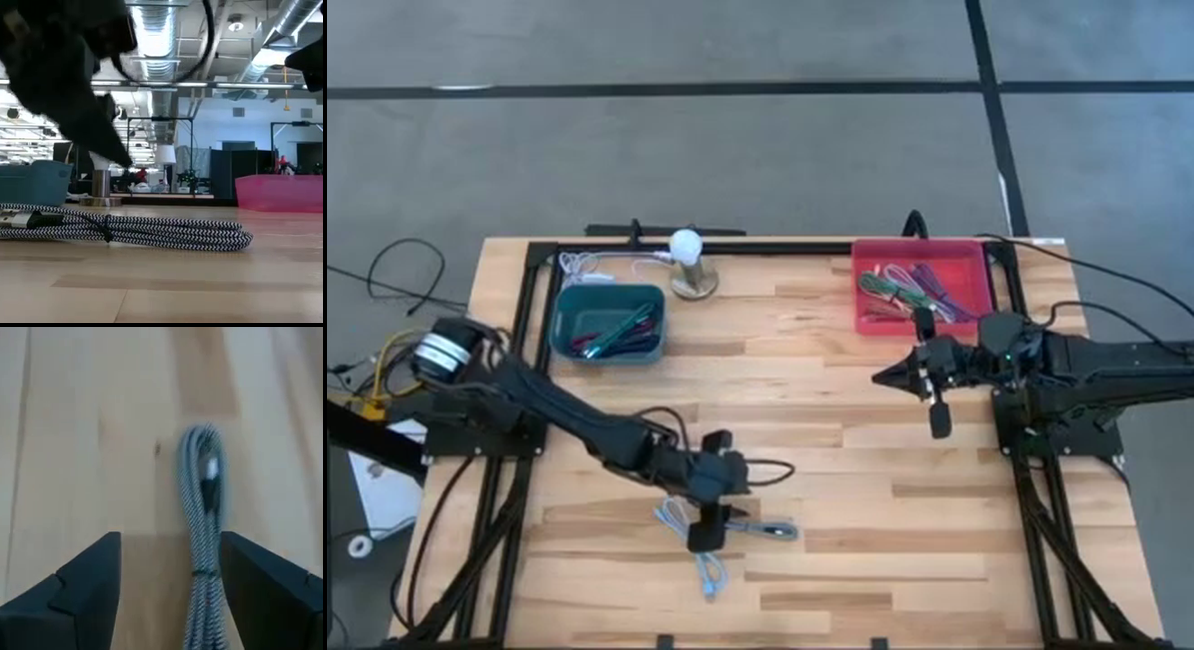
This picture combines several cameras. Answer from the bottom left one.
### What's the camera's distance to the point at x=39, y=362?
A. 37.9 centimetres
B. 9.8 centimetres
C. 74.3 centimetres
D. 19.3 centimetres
D.

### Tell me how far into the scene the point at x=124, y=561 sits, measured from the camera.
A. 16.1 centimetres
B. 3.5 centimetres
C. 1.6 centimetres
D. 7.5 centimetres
A.

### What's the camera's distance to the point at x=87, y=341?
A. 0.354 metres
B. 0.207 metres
B.

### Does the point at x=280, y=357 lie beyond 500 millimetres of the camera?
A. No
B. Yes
A.

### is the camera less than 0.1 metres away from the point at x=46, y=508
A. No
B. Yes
A.

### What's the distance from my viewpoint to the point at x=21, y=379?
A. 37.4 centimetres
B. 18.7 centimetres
B.

